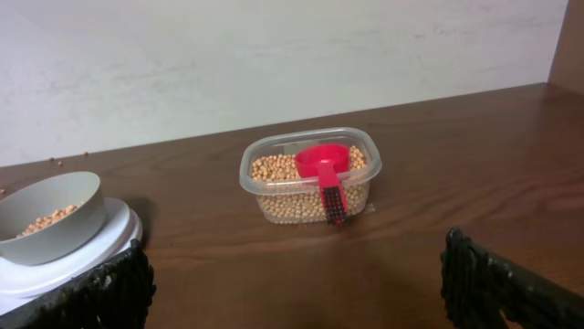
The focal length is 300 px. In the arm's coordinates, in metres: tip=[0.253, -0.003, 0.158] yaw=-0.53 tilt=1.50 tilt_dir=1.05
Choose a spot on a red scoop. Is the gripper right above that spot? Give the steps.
Red scoop: at (323, 160)
Where the gripper would land: below the image
Error right in the image ~ 0.025 m
Error up in the image ~ 0.238 m
Image right, in the arm's axes = (cos(yaw), sin(yaw)) = (cos(-0.53), sin(-0.53)) = (0.863, -0.506)
Image up, in the arm's axes = (-sin(yaw), cos(yaw)) = (0.506, 0.863)
Move = error right * image right + error up * image up = 0.025 * (0.863, -0.506) + 0.238 * (0.506, 0.863) = (0.142, 0.193) m
Goal = tip + move = (0.253, -0.003) + (0.142, 0.193) = (0.395, 0.190) m
Length of the move = sqrt(0.142**2 + 0.193**2) = 0.240 m
Lined up (within 0.02 m)? 0.240 >= 0.02, so no
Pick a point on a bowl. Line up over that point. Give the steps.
Bowl: at (74, 187)
Where the gripper would land: below the image
Error right in the image ~ -0.283 m
Error up in the image ~ 0.236 m
Image right, in the arm's axes = (cos(yaw), sin(yaw)) = (cos(-0.53), sin(-0.53)) = (0.863, -0.506)
Image up, in the arm's axes = (-sin(yaw), cos(yaw)) = (0.506, 0.863)
Move = error right * image right + error up * image up = -0.283 * (0.863, -0.506) + 0.236 * (0.506, 0.863) = (-0.125, 0.347) m
Goal = tip + move = (0.253, -0.003) + (-0.125, 0.347) = (0.128, 0.344) m
Length of the move = sqrt((-0.125)**2 + 0.347**2) = 0.369 m
Lined up to begin with (within 0.02 m)? 0.369 >= 0.02, so no
